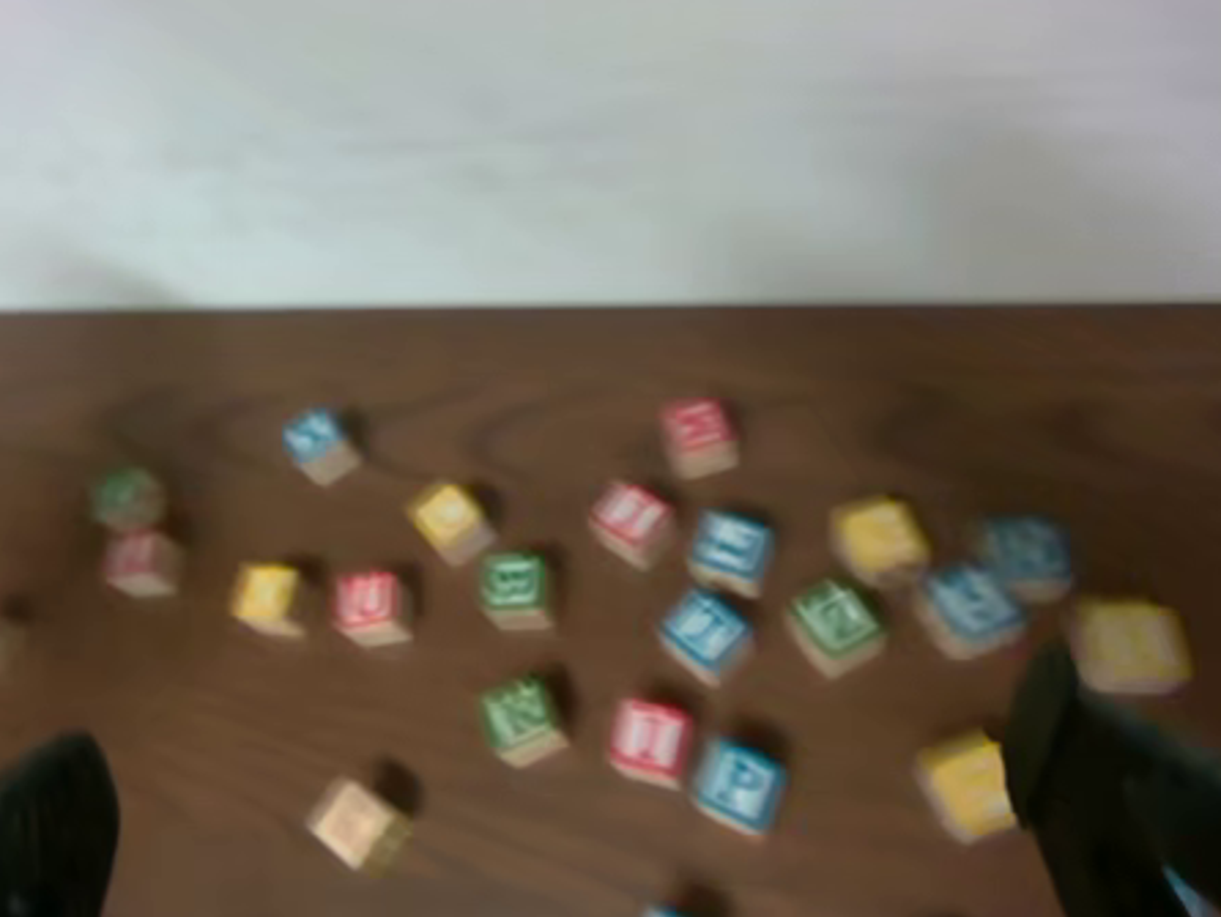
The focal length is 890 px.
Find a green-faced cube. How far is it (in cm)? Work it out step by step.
Location: (524, 729)
Edge pixels: (508, 686), (534, 761)
Size in the image = sqrt((534 - 508)^2 + (761 - 686)^2) = 79 px
Actual size ≈ 3.9 cm
Depth = focal length * actual size / size in the image = 890 * 3.9 / 79 = 43.9 cm
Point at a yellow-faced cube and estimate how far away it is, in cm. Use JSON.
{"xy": [962, 770], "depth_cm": 37.2}
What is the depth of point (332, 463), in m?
0.557
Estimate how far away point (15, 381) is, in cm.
69.5
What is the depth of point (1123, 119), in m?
0.396
